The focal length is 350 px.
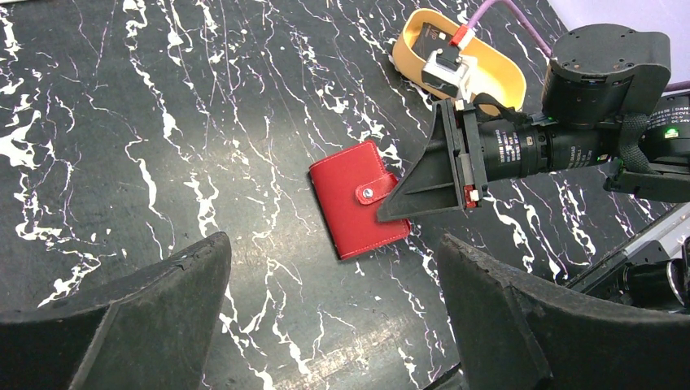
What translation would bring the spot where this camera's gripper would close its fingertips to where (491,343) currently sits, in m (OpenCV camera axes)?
(0.045, 0.022, -0.053)

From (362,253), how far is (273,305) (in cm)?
9.9

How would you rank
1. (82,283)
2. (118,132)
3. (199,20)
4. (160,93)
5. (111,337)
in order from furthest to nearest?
(199,20), (160,93), (118,132), (82,283), (111,337)

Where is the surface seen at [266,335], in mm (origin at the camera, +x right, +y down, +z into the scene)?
(-65, 124, 315)

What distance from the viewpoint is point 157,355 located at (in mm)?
88

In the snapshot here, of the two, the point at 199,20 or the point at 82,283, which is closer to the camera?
the point at 82,283

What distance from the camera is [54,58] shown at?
341mm

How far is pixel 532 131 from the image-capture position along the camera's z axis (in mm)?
293

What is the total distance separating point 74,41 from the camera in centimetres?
35.3

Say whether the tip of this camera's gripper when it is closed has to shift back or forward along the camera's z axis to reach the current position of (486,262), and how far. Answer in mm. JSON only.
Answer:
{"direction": "back", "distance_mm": 43}

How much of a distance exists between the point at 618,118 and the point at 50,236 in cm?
46.3

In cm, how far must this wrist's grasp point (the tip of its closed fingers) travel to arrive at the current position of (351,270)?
22.0

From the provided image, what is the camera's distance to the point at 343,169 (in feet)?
1.175

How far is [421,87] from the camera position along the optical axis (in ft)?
1.580

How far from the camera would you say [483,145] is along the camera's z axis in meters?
0.302

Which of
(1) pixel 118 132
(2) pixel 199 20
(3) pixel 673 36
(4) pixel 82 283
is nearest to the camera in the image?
(4) pixel 82 283

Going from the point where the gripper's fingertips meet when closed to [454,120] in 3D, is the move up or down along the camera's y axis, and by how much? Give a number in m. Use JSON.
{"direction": "up", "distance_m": 0.085}

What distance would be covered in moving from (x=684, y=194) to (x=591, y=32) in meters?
0.140

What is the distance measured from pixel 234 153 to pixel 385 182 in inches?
6.22

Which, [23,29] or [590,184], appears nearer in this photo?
[23,29]

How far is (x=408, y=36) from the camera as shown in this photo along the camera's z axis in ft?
1.550

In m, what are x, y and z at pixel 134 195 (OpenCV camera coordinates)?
(-0.188, -0.003, 0.321)

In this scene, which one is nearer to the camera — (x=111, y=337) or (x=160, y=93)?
(x=111, y=337)

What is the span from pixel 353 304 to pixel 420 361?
8.9 centimetres

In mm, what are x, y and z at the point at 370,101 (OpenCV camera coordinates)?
(40, -122, 445)

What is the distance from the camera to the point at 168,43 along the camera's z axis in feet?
1.263

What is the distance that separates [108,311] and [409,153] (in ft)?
1.305
